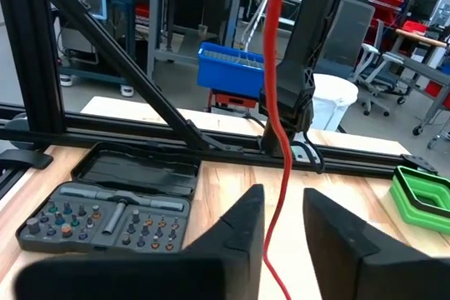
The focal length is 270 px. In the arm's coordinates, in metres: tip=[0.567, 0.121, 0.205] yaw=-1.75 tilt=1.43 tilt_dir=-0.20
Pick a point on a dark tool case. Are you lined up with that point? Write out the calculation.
Dark tool case: at (131, 186)
Going straight down, the gripper lands: below the image
Offset right in the image ≈ -0.148 m
Offset up in the image ≈ 0.194 m
Image right, in the arm's axes = (cos(yaw), sin(yaw)) = (cos(-1.75), sin(-1.75)) = (-0.178, -0.984)
Image up, in the arm's axes = (-sin(yaw), cos(yaw)) = (0.984, -0.178)
Move = offset right × image right + offset up × image up = -0.148 × (-0.178, -0.984) + 0.194 × (0.984, -0.178) = (0.217, 0.111) m
New position = tip + move = (0.567, 0.121) + (0.217, 0.111) = (0.784, 0.232) m
Length of the move = √(0.217² + 0.111²) = 0.244 m
Lined up (within 0.02 m)? 0.244 ≥ 0.02, so no
